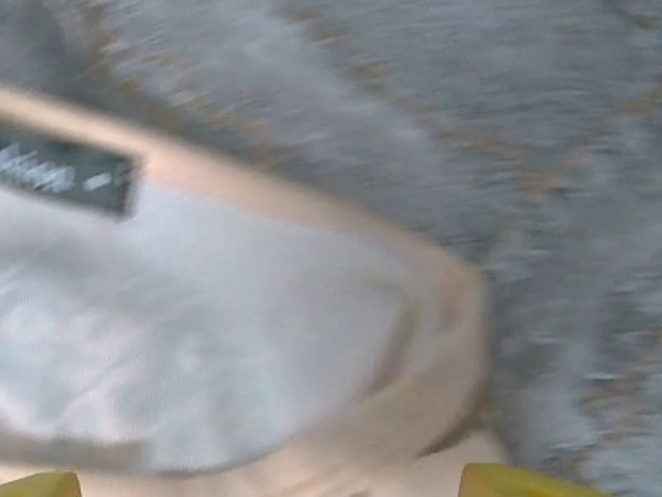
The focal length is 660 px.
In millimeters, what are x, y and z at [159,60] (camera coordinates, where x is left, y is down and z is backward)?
(42, -46, -157)

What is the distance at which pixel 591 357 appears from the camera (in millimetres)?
138

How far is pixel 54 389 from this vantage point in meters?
0.135

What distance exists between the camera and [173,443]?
13.2cm

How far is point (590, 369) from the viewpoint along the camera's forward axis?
13.9 cm

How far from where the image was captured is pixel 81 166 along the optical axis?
14.6 centimetres

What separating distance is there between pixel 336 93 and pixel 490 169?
0.037 m

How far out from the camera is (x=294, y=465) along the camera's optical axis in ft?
0.406

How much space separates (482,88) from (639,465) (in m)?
0.083

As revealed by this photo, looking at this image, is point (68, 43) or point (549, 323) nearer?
point (549, 323)

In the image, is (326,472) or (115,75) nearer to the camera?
(326,472)

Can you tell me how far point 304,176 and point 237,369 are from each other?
0.046 meters

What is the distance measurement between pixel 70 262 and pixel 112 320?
17 millimetres

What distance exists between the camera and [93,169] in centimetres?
14.7

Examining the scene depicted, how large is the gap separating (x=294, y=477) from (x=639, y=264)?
0.080m

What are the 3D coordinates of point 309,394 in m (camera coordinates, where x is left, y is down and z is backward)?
(0.004, 0.029, -0.131)

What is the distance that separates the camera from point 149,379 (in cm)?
13.6

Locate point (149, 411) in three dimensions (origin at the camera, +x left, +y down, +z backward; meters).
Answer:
(0.038, 0.034, -0.134)

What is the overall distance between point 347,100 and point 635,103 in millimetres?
58

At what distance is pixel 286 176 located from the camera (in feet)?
0.494
